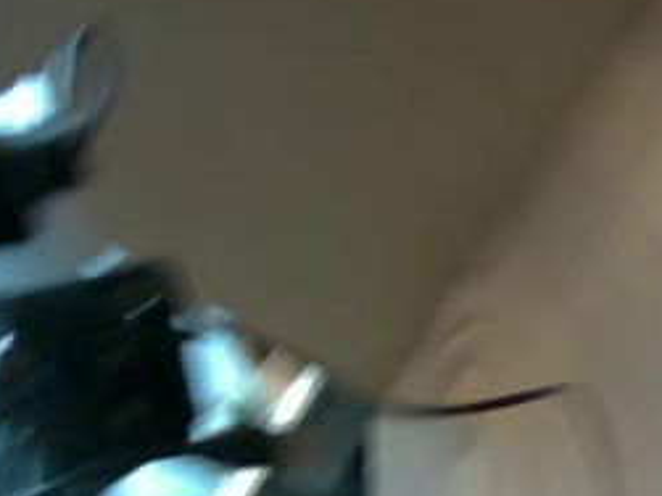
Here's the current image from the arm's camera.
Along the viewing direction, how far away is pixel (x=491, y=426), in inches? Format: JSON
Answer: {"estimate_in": 26.7}
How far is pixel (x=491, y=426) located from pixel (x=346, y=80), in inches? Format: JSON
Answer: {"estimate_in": 17.3}
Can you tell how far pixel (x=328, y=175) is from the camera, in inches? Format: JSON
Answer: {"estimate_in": 38.8}
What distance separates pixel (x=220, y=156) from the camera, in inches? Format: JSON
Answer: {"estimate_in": 39.3}
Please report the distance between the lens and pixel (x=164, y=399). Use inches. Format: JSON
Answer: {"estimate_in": 12.8}
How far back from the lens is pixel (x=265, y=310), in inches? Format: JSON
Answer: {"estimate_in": 41.3}
